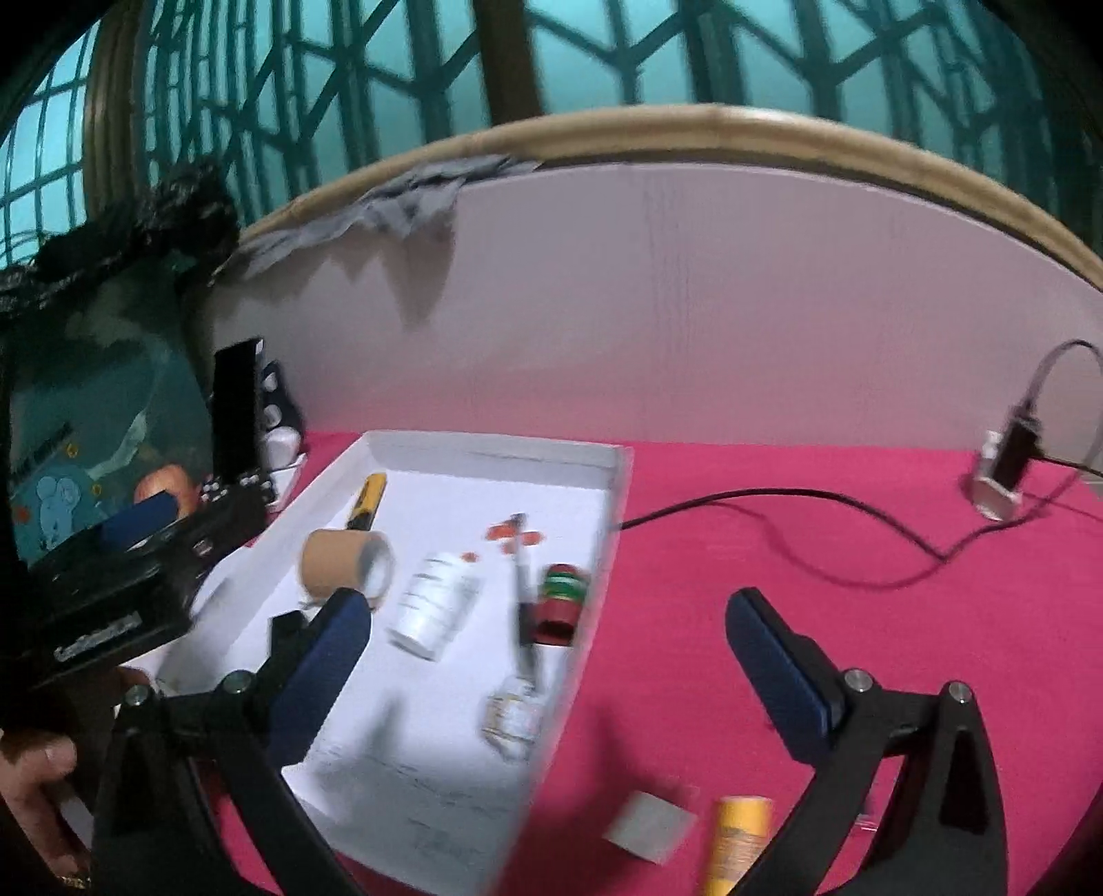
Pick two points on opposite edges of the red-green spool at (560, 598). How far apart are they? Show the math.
Physical size ≈ 4.8 cm
Endpoints: (552, 645), (567, 563)
Apparent size = √((567 − 552)² + (645 − 563)²) = 83 px
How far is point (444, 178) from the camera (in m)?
0.291
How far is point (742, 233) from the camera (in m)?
0.269
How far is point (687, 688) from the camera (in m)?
0.200
